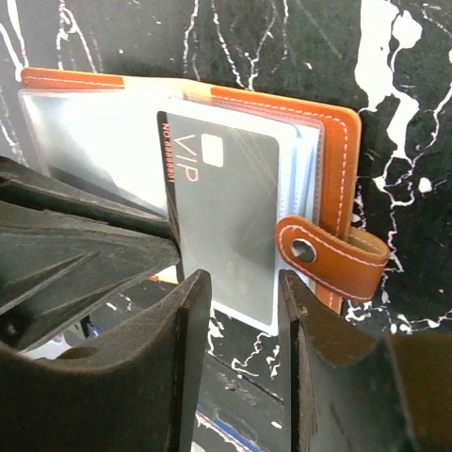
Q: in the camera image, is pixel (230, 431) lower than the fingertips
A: Yes.
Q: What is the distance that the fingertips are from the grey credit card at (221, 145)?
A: 4.8cm from the fingertips.
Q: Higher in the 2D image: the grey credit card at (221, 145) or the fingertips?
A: In the 2D image, the grey credit card at (221, 145) appears higher than the fingertips.
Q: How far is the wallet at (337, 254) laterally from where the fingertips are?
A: It's 3.2cm right.
